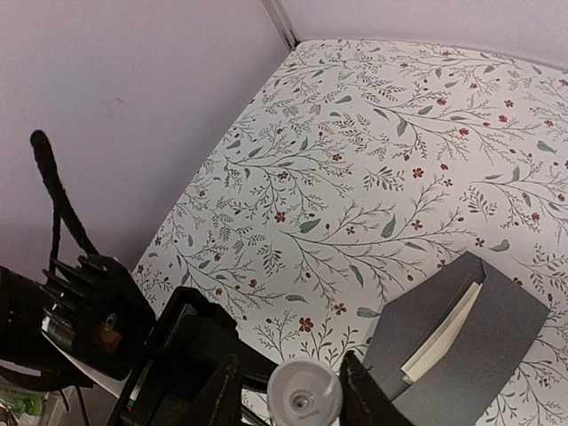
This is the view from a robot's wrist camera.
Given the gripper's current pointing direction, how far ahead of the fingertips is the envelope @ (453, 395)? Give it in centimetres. About 7.3 cm.
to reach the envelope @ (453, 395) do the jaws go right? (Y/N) Y
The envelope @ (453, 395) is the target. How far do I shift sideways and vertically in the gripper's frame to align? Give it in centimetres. It's 17.3 cm right and 18.8 cm down in the gripper's frame.
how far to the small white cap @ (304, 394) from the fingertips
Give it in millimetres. Distance is 13 mm.
